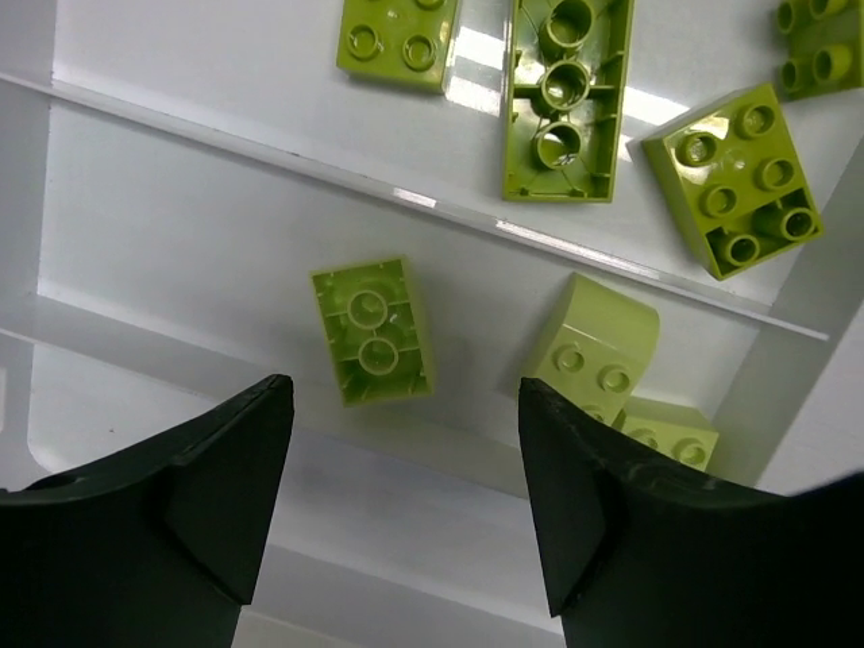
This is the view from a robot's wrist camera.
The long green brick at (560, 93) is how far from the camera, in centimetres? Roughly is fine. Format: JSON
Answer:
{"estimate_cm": 15}
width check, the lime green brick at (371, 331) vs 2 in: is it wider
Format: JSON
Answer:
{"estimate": false}
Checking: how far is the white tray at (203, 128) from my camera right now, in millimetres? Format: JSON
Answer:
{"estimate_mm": 180}
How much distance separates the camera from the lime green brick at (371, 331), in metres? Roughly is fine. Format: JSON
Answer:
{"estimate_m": 0.17}
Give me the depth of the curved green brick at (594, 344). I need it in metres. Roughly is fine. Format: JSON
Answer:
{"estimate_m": 0.17}
